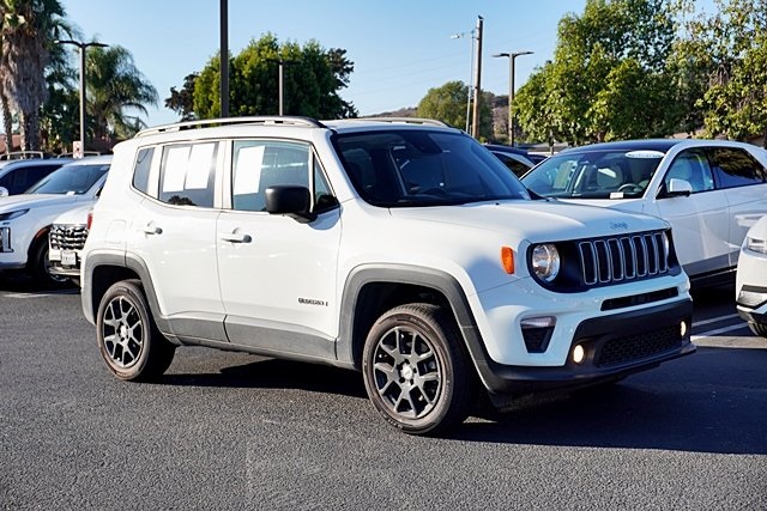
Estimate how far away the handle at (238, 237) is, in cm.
623.9
